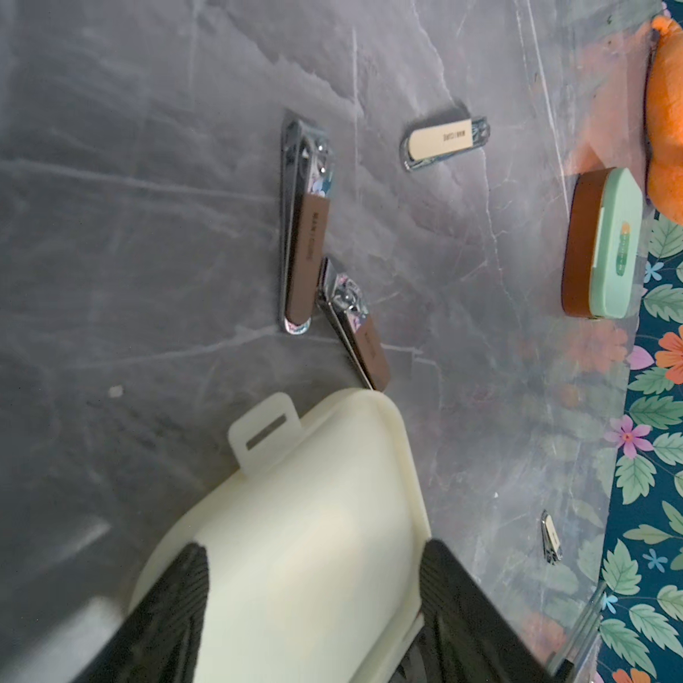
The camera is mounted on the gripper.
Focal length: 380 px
If the gripper were to line up with the small cream-faced clipper at <554, 553>, would it shift left or right? Use a full sentence. Answer: The small cream-faced clipper at <554, 553> is positioned to the gripper's right.
what's the forward distance to the small cream-faced clipper at <554, 553> from the fingertips along the gripper's axis
Use a full sentence. Answer: Depth-wise, along the approach, the small cream-faced clipper at <554, 553> lies in front of the fingers by 17.2 cm.
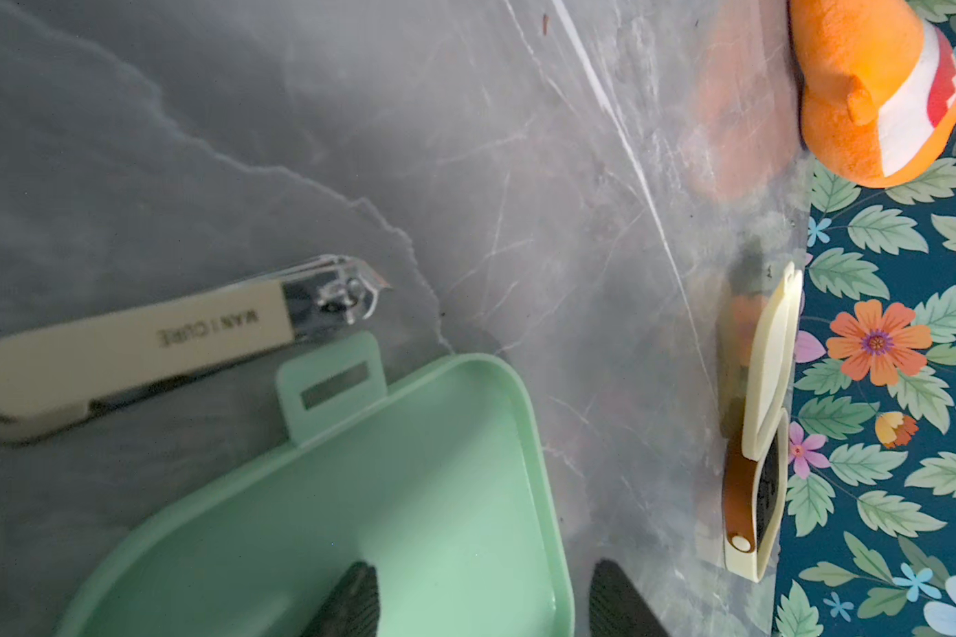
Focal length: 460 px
If the gripper were to line up with the cream-handled clipper at <53, 376>, would it shift left or right? Use a full sentence. Answer: The cream-handled clipper at <53, 376> is positioned to the gripper's left.
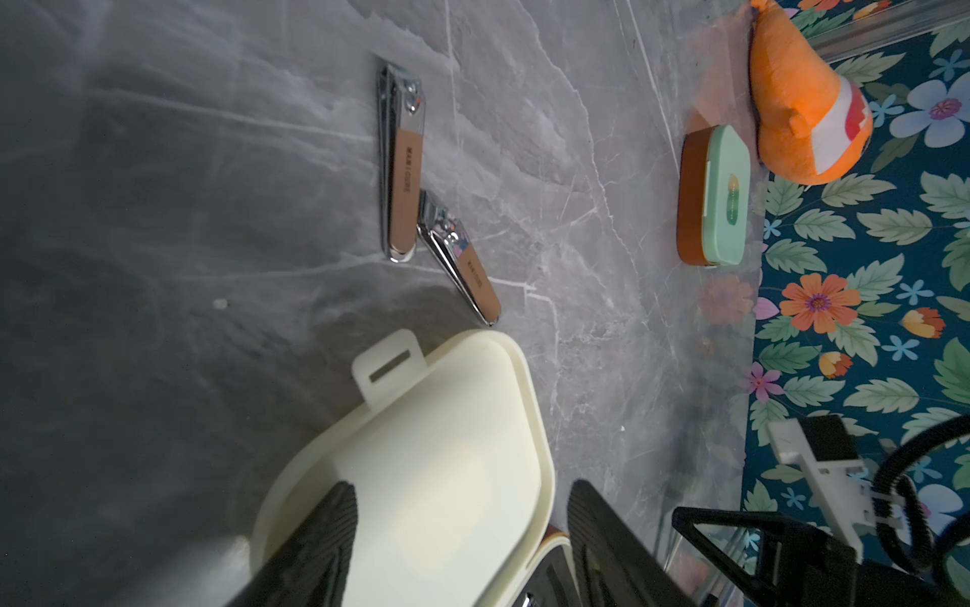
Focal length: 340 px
If the gripper were to line up with the small clipper at <439, 226>, would it shift left or right? Use a full sentence. Answer: The small clipper at <439, 226> is positioned to the gripper's left.
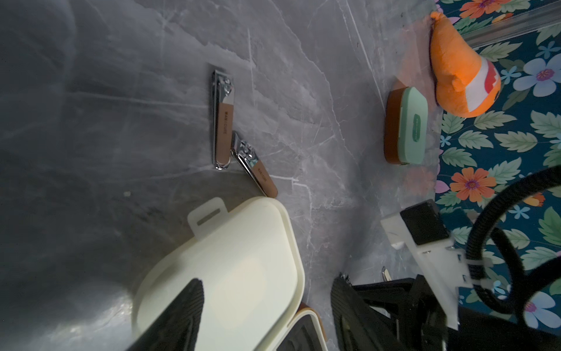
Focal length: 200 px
If the gripper were to line up with the small clipper at <242, 150>, would it shift left or right? Use a full sentence. Answer: The small clipper at <242, 150> is positioned to the gripper's left.
